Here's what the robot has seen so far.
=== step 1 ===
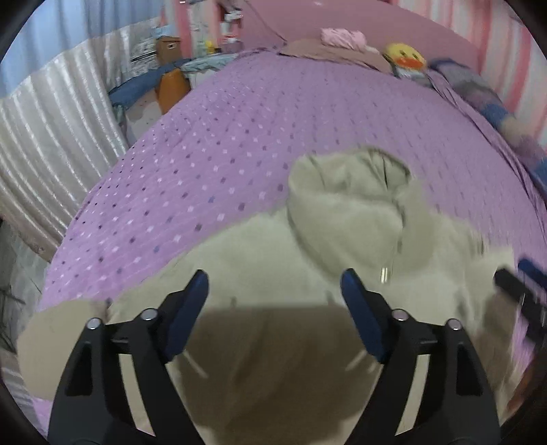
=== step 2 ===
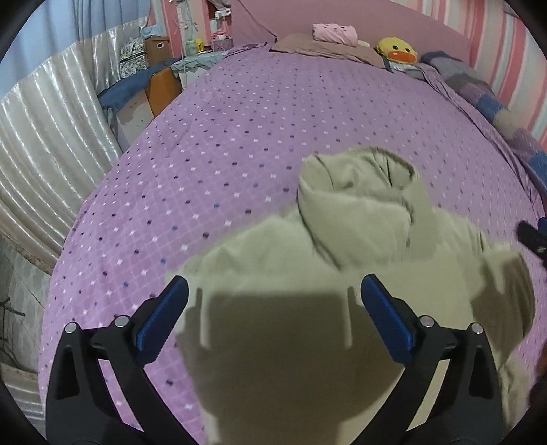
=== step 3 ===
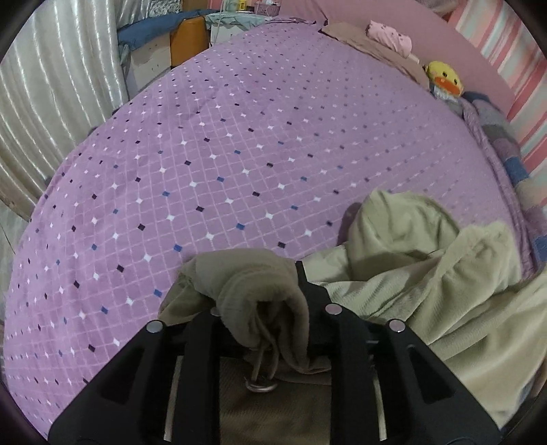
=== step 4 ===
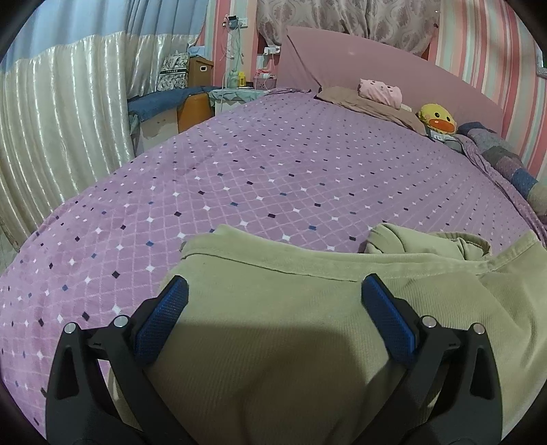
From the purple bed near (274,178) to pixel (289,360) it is 10 inches.
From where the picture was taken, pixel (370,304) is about 4 inches away.
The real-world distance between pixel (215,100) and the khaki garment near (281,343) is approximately 64 inches.
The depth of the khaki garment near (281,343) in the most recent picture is 4 inches.
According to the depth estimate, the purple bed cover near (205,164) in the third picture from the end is 15 inches from the camera.
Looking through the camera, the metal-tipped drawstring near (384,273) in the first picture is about 8 inches away.
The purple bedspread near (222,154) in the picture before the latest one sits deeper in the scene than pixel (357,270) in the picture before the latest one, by 3 inches.
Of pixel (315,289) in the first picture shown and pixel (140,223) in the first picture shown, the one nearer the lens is pixel (315,289) in the first picture shown.
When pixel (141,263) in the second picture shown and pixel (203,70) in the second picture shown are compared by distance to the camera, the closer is pixel (141,263) in the second picture shown.
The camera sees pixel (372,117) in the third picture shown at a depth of 16 inches.
